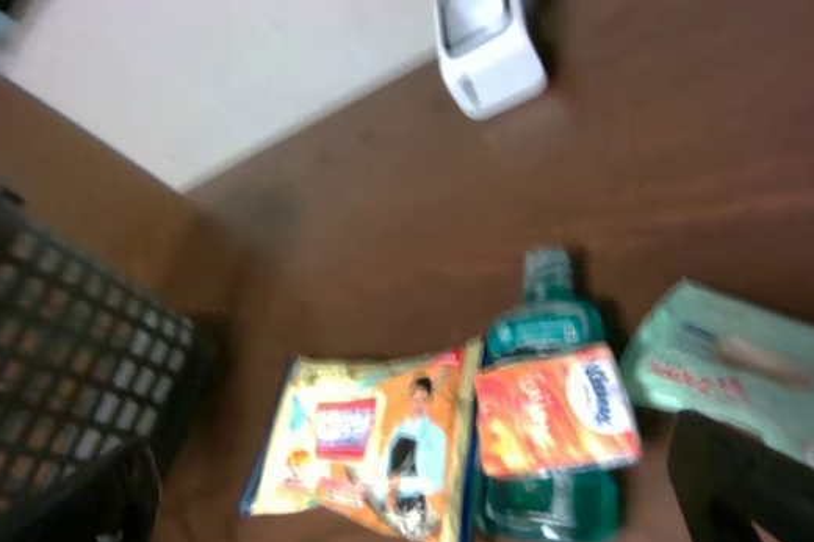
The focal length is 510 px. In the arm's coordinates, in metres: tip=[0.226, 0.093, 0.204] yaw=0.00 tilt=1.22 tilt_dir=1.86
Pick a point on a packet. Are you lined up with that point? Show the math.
Packet: pixel (554, 417)
Where the gripper would land if it went straight down: below the image
Gap right in the image ≈ -0.023 m
Gap up in the image ≈ 0.071 m
Image right, in the arm's axes = (cos(yaw), sin(yaw)) = (cos(0.00), sin(0.00)) = (1.000, 0.000)
Image up, in the arm's axes = (-sin(yaw), cos(yaw)) = (0.000, 1.000)
Move = gap right × image right + gap up × image up = -0.023 × (1.000, 0.000) + 0.071 × (0.000, 1.000) = (-0.023, 0.071) m
New position = tip + move = (0.226, 0.093) + (-0.023, 0.071) = (0.203, 0.164) m
Distance to move = √((-0.023)² + 0.071²) = 0.075 m
Lined up (within 0.02 m)? 0.075 ≥ 0.02, so no
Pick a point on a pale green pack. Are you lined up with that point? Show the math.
Pale green pack: pixel (730, 361)
Where the gripper would land if it went straight down: below the image
Gap right in the image ≈ 0.055 m
Gap up in the image ≈ 0.086 m
Image right, in the arm's axes = (cos(yaw), sin(yaw)) = (cos(0.00), sin(0.00)) = (1.000, 0.000)
Image up, in the arm's axes = (-sin(yaw), cos(yaw)) = (0.000, 1.000)
Move = gap right × image right + gap up × image up = 0.055 × (1.000, 0.000) + 0.086 × (0.000, 1.000) = (0.055, 0.086) m
New position = tip + move = (0.226, 0.093) + (0.055, 0.086) = (0.281, 0.179) m
Distance to move = √(0.055² + 0.086²) = 0.102 m
Lined up (within 0.02 m)? 0.102 ≥ 0.02, so no
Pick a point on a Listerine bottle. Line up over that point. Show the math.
Listerine bottle: pixel (554, 506)
Where the gripper would land if it went straight down: below the image
Gap right in the image ≈ -0.041 m
Gap up in the image ≈ 0.038 m
Image right, in the arm's axes = (cos(yaw), sin(yaw)) = (cos(0.00), sin(0.00)) = (1.000, 0.000)
Image up, in the arm's axes = (-sin(yaw), cos(yaw)) = (0.000, 1.000)
Move = gap right × image right + gap up × image up = -0.041 × (1.000, 0.000) + 0.038 × (0.000, 1.000) = (-0.041, 0.038) m
New position = tip + move = (0.226, 0.093) + (-0.041, 0.038) = (0.185, 0.131) m
Distance to move = √((-0.041)² + 0.038²) = 0.056 m
Lined up to begin with (within 0.02 m)? 0.056 ≥ 0.02, so no
